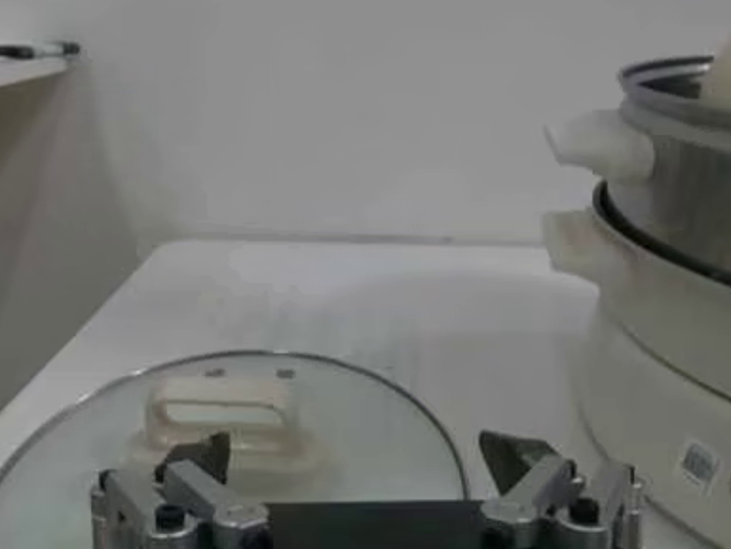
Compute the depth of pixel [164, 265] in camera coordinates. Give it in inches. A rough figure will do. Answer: Depth: 27 inches.
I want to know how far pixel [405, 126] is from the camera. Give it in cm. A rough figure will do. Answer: Depth: 69 centimetres.
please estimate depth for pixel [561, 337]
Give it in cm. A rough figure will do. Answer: I'd say 54 centimetres.
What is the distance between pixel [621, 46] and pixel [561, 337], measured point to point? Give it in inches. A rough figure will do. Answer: ~12 inches
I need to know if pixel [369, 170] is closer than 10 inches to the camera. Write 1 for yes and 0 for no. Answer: 0
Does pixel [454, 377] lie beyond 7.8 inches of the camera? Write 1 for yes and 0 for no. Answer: 1
